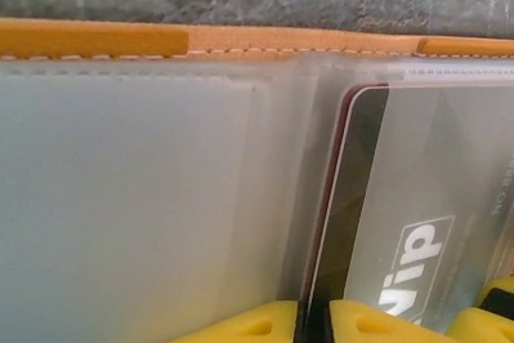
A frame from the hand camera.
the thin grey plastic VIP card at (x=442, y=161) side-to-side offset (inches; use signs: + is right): 0.9
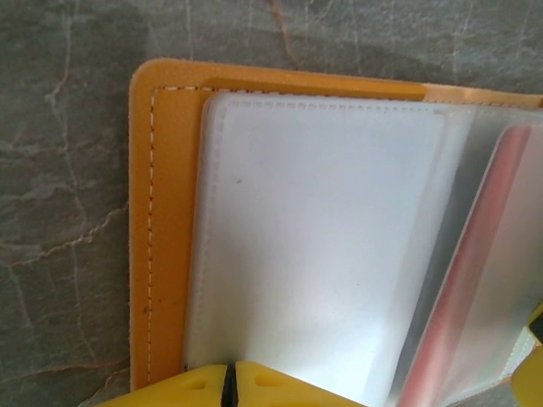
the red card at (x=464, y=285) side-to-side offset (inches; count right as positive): 2.6
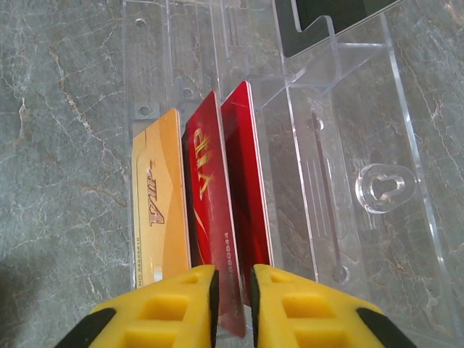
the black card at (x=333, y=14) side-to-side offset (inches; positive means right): 1.5
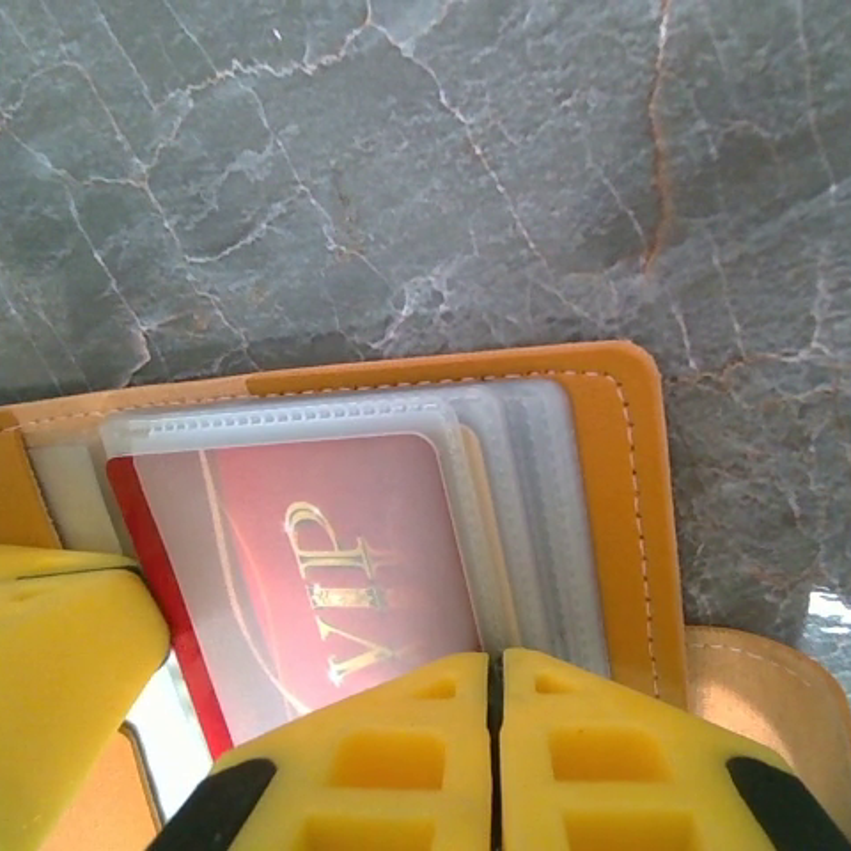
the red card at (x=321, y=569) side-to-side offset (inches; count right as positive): -1.0
